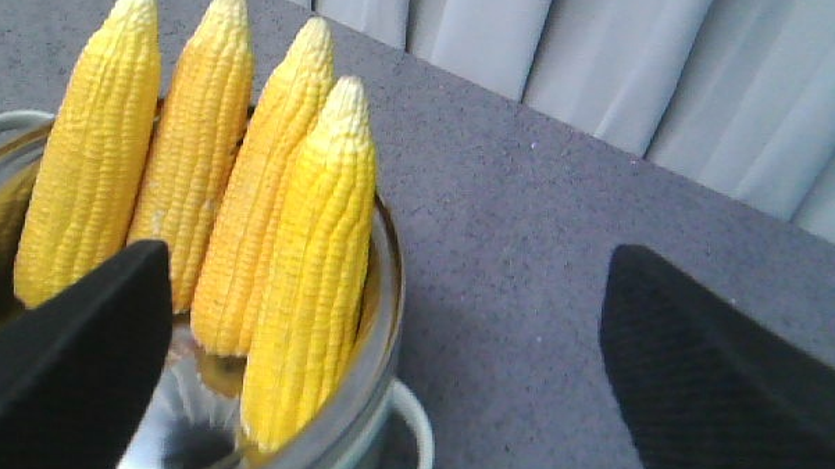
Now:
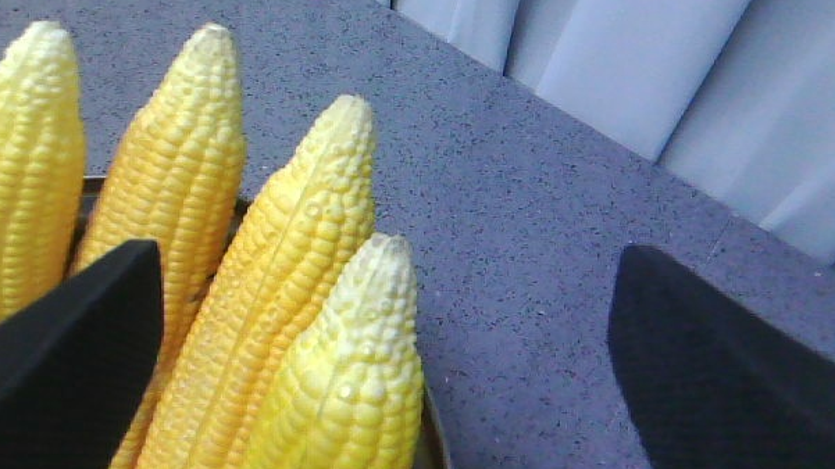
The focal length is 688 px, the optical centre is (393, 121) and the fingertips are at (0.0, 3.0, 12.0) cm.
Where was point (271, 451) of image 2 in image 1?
[301, 191]
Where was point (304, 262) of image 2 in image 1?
[301, 110]
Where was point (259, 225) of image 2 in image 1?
[272, 94]
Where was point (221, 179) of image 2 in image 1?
[243, 75]
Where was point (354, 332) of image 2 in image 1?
[338, 122]
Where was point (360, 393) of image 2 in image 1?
[344, 151]
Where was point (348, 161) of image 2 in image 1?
[319, 54]
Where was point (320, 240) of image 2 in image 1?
[308, 98]
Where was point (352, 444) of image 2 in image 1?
[343, 177]
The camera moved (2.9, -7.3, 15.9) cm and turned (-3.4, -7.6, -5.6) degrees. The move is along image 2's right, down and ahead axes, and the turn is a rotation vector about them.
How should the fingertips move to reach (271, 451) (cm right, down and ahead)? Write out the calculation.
Match in image 1: (301, 191)
Lens distortion: small
Without the rotation = (301, 191) rotated by (3.4, 7.6, 5.6) degrees = (389, 145)
Shift in y = 145 − 451 = -306 px
Pixels from centre = 145 − 121 = 24 px
Depth = (focal length × move down − pixels from centre × move ahead) / shift = (688 × (-7.3) − 24 × 15.9) / (-306) = (-5022.4 − 381.6) / (-306) = -5404 / (-306) = 17.7 cm
Right of the camera = (x − centre x) × depth / focal length = (271 − 393) × 17.7 / 688 = -3.1 cm
Down from the camera = (y − centre y) × depth / focal length = (451 − 121) × 17.7 / 688 = 8.5 cm
From the fingertips = (right, down, depth) − fingertips = (-3.1, 8.5, 17.7) − (0.0, 3.0, 12.0) = (-3.1, 5.5, 5.7) cm
Between the fingers? no
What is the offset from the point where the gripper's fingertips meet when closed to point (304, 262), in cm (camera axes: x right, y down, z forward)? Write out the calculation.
Match in image 1: (301, 110)
Lens distortion: small
Without the rotation = (301, 110) rotated by (3.4, 7.6, 5.6) degrees = (396, 65)
Shift in y = 65 − 262 = -197 px
Pixels from centre = 65 − 121 = -56 px
Depth = (focal length × move down − pixels from centre × move ahead) / shift = (688 × (-7.3) − (-56) × 15.9) / (-197) = (-5022.4 − (-890.4)) / (-197) = -4132 / (-197) = 21.0 cm
Right of the camera = (x − centre x) × depth / focal length = (304 − 393) × 21.0 / 688 = -2.7 cm
Down from the camera = (y − centre y) × depth / focal length = (262 − 121) × 21.0 / 688 = 4.3 cm
From the fingertips = (right, down, depth) − fingertips = (-2.7, 4.3, 21.0) − (0.0, 3.0, 12.0) = (-2.7, 1.3, 9.0) cm
Between the fingers? no
